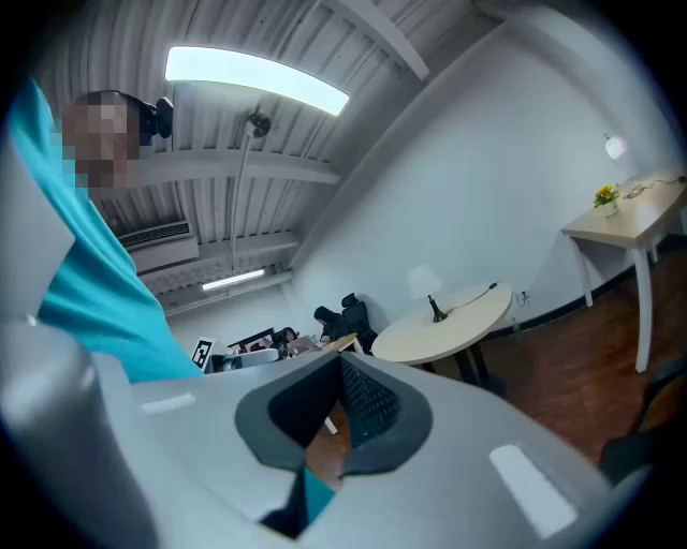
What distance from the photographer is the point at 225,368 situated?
0.729 feet

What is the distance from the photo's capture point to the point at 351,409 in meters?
0.086

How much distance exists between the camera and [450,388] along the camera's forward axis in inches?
2.22

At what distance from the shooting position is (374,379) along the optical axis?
7.1 centimetres

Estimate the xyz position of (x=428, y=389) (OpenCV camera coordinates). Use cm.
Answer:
(3.9, 5.5, 5.8)

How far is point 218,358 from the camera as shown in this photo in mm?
233

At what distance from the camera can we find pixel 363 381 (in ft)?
0.257

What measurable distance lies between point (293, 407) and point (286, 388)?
0.015 metres

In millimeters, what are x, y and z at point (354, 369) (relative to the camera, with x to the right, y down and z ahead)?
(8, 60, 87)

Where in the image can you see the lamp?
(430, 288)

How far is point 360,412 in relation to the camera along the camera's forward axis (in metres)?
0.077

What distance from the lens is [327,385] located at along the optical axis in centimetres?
9.1
